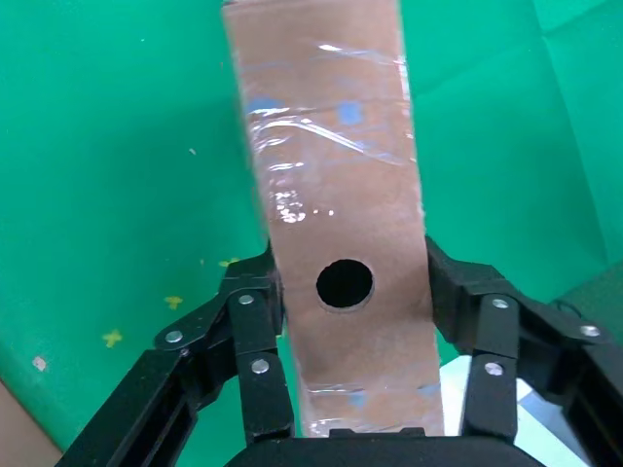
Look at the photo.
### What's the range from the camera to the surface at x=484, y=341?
10.4 cm.

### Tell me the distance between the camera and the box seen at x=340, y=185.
14.0 cm.

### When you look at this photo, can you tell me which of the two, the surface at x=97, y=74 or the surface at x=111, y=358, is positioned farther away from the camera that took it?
The surface at x=111, y=358.

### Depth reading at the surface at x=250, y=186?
36.7 cm.

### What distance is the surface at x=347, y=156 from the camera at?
13.8 cm.

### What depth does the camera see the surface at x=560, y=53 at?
39.7 cm.

